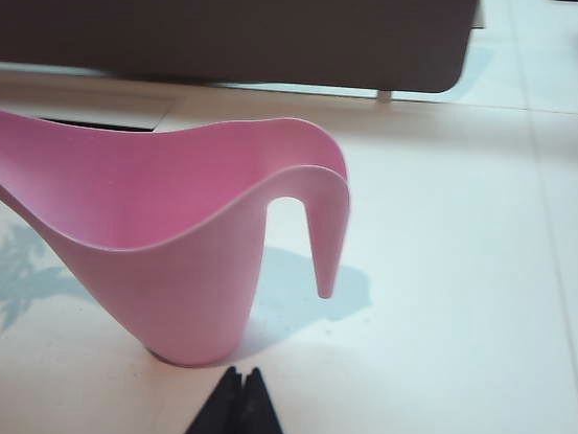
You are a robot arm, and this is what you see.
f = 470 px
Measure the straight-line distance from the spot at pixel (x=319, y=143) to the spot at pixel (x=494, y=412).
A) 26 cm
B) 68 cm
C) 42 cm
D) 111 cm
A) 26 cm
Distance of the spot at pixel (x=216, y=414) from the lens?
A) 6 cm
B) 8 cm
B) 8 cm
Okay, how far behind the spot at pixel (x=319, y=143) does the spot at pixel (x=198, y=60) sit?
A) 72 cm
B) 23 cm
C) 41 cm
C) 41 cm
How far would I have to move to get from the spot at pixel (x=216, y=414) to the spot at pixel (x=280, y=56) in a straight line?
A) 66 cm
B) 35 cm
A) 66 cm
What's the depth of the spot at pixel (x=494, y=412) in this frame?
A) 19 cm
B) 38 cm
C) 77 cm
B) 38 cm
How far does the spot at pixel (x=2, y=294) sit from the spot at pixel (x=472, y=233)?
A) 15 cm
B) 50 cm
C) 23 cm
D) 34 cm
B) 50 cm
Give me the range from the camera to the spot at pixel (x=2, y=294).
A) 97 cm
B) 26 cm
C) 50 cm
C) 50 cm
